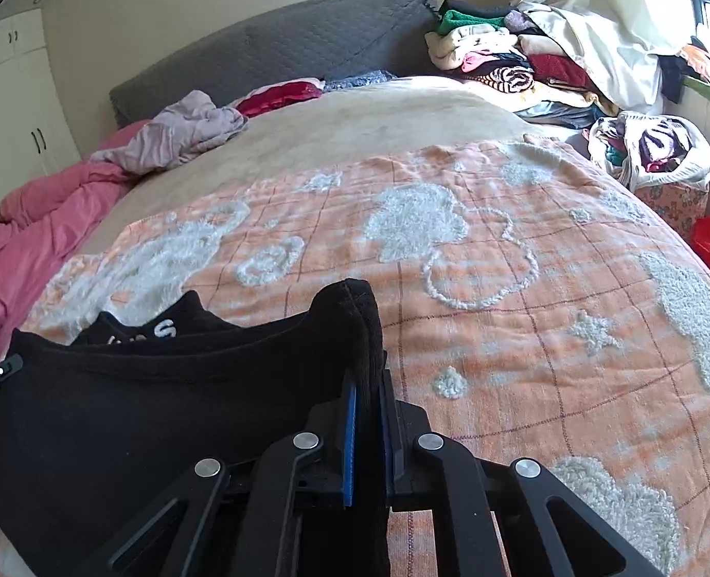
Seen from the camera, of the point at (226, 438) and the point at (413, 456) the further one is the point at (226, 438).
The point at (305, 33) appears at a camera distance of 132.7 centimeters.
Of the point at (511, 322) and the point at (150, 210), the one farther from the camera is the point at (150, 210).
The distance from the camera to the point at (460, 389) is 14.8 centimeters.
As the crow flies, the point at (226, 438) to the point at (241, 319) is 10.3 centimeters.
